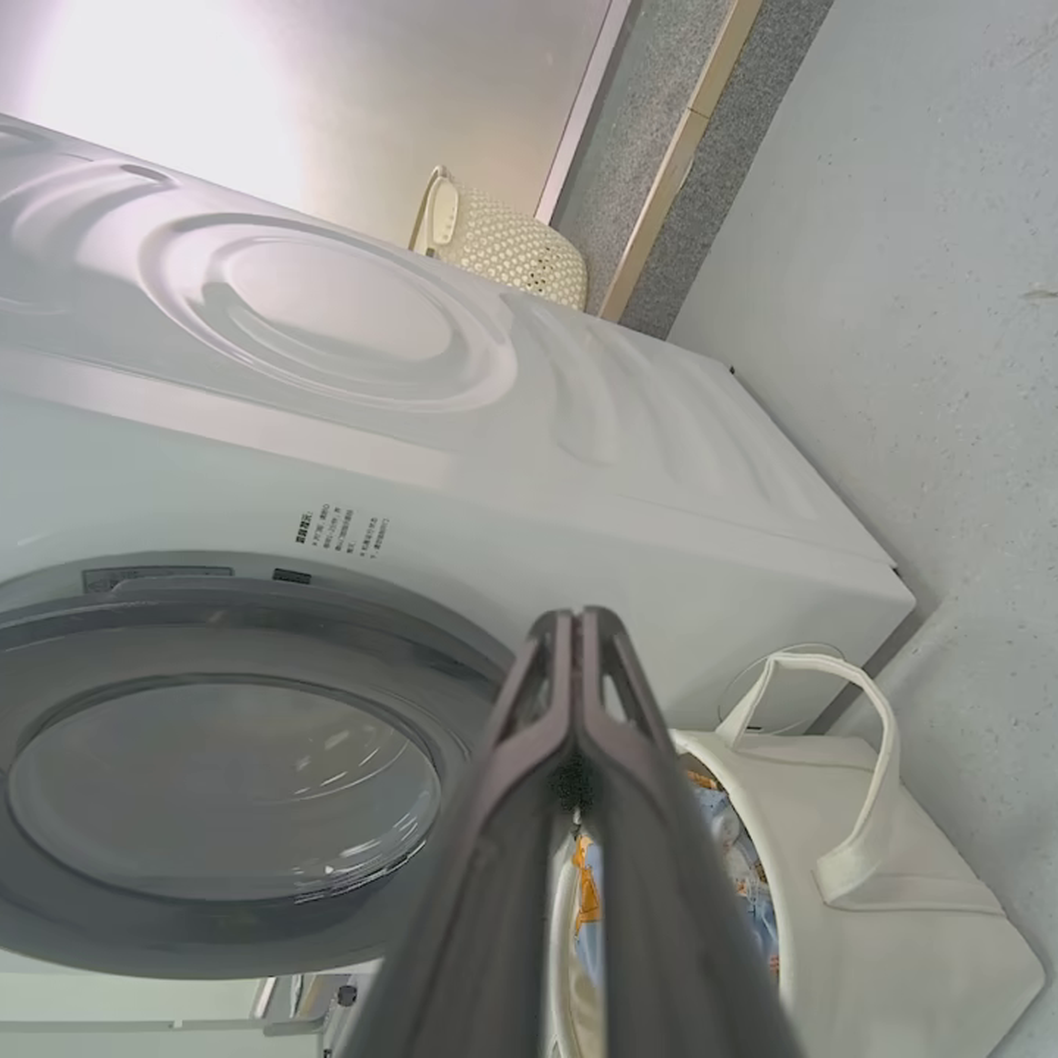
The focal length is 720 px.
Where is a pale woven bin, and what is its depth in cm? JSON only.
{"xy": [494, 240], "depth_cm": 101.0}
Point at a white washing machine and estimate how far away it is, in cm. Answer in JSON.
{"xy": [141, 479], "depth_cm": 37.0}
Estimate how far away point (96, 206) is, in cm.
48.6
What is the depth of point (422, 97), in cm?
113.5
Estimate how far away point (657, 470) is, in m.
0.542
